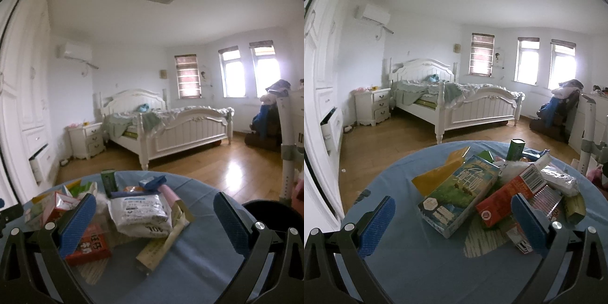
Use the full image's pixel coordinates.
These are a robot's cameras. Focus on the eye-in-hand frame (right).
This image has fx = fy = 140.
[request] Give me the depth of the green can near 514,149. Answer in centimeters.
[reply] 25.6 centimeters
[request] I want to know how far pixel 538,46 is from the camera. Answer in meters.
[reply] 2.513 meters
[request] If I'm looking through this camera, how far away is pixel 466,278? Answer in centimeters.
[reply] 11.5 centimeters
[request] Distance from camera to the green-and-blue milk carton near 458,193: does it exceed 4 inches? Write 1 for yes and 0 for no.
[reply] 1
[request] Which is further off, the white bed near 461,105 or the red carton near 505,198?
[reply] the white bed
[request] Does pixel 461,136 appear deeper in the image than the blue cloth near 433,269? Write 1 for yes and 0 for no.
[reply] 1
